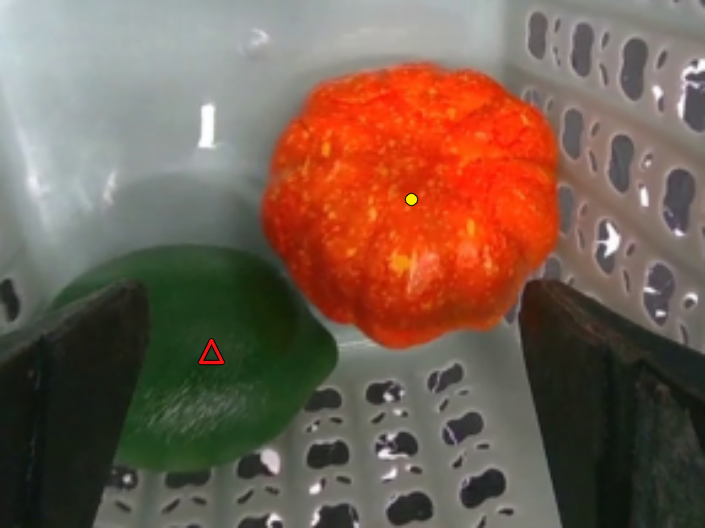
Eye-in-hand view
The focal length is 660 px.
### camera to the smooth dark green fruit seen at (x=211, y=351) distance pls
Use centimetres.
17.9

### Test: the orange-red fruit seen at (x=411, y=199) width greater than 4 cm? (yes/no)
yes

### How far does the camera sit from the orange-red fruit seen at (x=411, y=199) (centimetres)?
16.1

